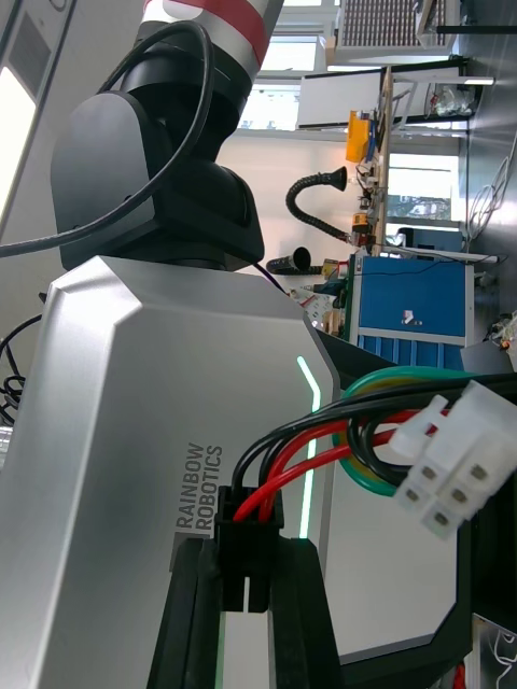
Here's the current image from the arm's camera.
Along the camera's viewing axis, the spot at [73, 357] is 21.0 centimeters out.
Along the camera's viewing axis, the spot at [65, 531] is 17.6 centimeters out.
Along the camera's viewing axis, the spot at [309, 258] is 285.0 centimeters out.
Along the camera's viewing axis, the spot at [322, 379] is 22.7 centimeters out.
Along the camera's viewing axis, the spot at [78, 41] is 289.5 centimeters out.
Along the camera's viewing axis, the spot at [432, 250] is 262.1 centimeters out.
